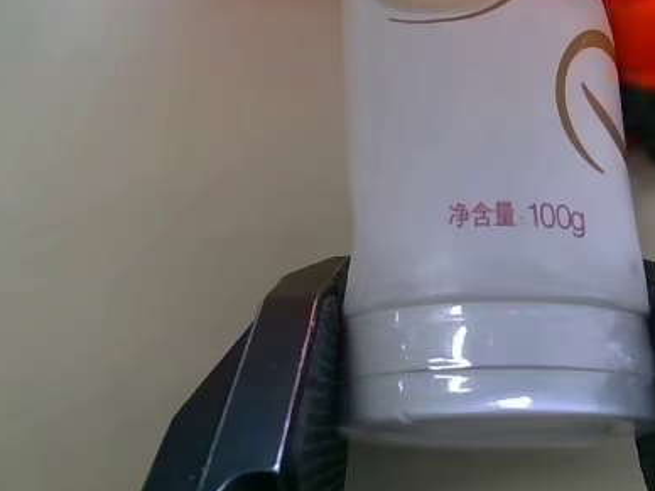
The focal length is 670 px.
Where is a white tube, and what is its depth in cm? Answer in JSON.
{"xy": [495, 309], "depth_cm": 7.3}
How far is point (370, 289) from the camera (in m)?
0.08
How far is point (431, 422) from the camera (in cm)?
7.1
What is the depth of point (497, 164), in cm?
8.1
